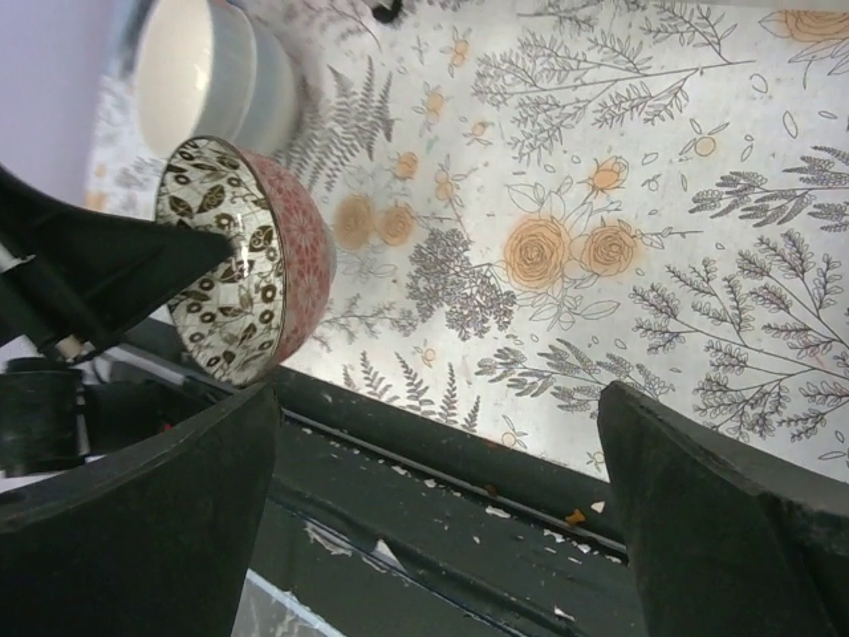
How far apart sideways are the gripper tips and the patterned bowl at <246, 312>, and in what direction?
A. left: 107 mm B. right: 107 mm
A
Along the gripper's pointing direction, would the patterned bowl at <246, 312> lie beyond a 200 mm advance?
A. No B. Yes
A
